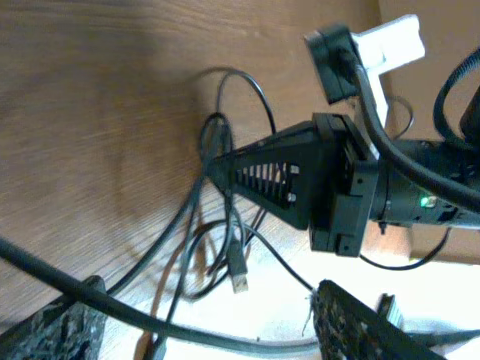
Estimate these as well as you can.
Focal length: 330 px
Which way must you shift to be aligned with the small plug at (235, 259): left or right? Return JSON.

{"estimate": "right"}

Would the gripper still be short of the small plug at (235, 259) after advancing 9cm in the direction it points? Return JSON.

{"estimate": true}

